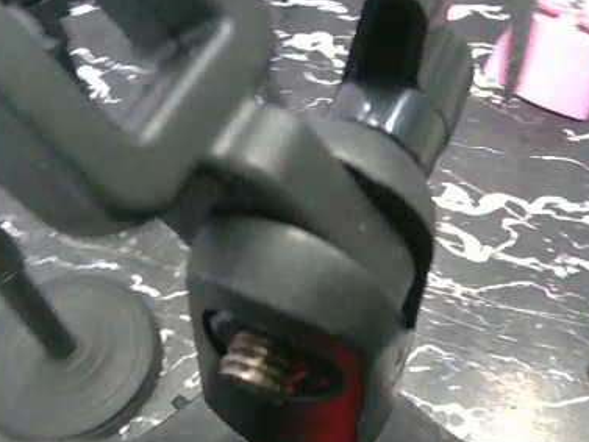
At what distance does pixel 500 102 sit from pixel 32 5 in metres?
0.35

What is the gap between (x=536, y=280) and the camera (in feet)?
1.33

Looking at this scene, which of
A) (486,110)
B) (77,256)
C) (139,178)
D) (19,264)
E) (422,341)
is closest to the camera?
(139,178)

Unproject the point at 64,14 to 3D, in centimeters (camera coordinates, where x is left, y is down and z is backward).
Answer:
(12.9, -11.6, -35.7)

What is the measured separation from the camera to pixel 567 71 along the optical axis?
0.47 m

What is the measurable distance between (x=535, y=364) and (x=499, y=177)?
152 mm

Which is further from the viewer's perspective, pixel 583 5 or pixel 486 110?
pixel 486 110

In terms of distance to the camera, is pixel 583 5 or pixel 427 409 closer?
pixel 427 409

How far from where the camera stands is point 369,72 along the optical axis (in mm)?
63

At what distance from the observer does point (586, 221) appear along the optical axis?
1.429ft

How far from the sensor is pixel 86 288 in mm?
389

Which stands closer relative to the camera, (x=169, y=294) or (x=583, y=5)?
(x=169, y=294)

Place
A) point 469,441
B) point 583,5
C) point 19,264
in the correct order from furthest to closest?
point 583,5 > point 469,441 > point 19,264

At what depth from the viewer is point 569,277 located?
0.41m

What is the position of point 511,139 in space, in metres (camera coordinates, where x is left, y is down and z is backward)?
(-0.172, -0.064, -0.482)

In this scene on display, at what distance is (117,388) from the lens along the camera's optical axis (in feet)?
1.15

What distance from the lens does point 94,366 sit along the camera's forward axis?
355 millimetres

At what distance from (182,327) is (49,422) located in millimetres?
94

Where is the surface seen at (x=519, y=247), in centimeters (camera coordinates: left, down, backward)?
(-15.8, 1.9, -42.3)

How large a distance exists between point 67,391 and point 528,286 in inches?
11.71

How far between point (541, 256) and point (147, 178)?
1.364 feet

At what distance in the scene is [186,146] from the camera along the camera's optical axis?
0.05 m

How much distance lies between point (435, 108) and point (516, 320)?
357 mm
